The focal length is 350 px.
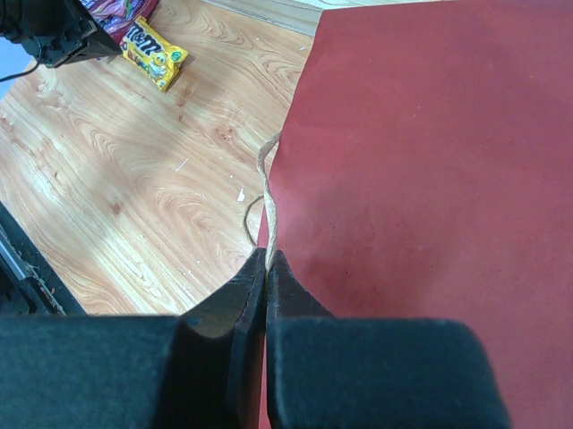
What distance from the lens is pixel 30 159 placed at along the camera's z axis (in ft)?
1.688

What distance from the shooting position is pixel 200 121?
432 millimetres

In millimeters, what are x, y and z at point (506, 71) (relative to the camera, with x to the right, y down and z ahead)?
(124, -79, 192)

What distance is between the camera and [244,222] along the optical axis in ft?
1.243

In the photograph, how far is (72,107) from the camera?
514 millimetres

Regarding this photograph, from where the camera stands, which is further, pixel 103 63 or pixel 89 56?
pixel 103 63

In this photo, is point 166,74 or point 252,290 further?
point 166,74

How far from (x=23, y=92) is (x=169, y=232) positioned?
394 millimetres

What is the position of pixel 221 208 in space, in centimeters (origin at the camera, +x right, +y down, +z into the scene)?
(-7.0, -0.4, 39.2)

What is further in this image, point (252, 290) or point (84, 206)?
point (84, 206)

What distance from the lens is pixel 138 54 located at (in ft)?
1.525

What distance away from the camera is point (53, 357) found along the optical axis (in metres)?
0.031

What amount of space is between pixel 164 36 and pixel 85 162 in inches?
8.24

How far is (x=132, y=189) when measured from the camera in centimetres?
43.9

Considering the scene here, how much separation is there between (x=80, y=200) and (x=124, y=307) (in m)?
0.167

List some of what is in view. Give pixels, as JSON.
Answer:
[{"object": "red paper", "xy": [430, 152]}]

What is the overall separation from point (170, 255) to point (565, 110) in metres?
0.367

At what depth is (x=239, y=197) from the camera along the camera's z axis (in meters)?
0.389
